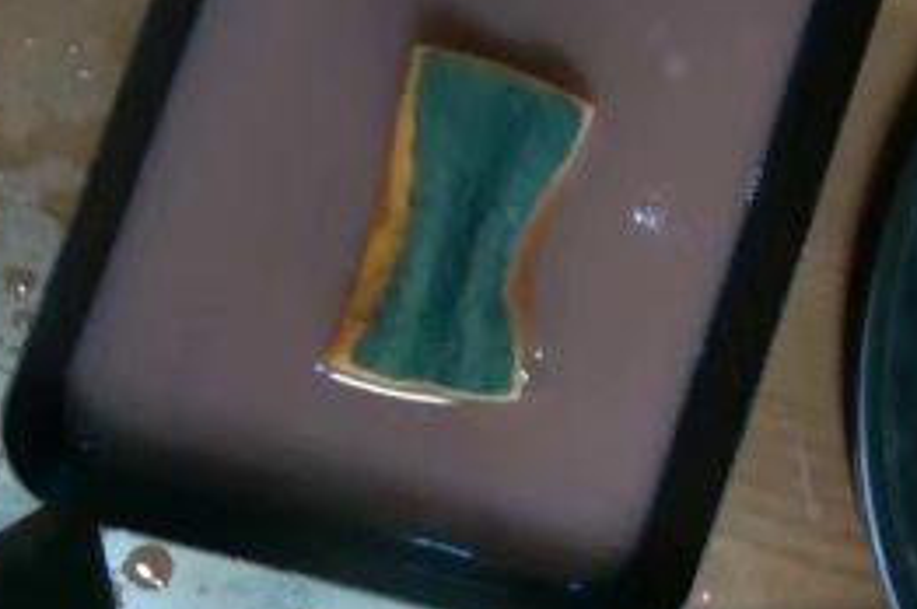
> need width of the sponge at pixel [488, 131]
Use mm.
about 47 mm
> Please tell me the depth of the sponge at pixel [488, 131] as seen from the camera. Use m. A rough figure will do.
about 0.32 m
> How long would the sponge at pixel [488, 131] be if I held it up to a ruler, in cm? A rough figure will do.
about 10 cm
